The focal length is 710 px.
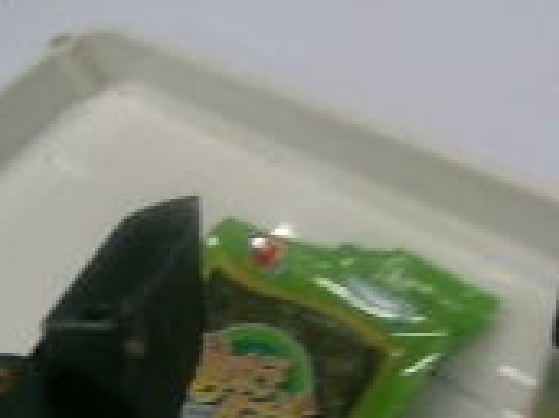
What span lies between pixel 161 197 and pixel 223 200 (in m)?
0.03

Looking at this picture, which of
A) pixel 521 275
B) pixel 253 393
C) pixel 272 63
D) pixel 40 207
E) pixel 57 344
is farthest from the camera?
pixel 272 63

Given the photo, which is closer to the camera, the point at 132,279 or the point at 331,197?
the point at 132,279

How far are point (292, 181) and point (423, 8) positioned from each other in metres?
0.14

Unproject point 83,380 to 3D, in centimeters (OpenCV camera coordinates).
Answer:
(-1.9, 1.7, 7.0)

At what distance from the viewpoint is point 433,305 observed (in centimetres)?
25.2

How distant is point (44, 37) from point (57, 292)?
21.5 centimetres

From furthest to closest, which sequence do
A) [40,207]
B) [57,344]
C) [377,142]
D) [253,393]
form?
[40,207], [377,142], [253,393], [57,344]

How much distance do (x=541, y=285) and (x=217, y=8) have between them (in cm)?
27.5

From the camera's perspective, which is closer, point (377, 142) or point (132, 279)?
point (132, 279)

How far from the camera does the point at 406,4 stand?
0.41 metres

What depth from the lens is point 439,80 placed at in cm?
35.9

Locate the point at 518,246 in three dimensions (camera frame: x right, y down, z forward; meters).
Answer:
(0.094, 0.015, 0.276)

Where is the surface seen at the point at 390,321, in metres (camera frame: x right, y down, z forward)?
(0.040, 0.040, 0.249)

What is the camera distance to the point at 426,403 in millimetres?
250

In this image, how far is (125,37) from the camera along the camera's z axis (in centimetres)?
38.6

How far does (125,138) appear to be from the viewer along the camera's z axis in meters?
0.39

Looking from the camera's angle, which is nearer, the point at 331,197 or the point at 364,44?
the point at 331,197

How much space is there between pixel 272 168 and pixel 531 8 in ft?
0.55

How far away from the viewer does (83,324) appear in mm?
69

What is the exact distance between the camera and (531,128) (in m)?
0.33

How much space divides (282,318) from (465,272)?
78 millimetres

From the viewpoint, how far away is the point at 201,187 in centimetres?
34.9
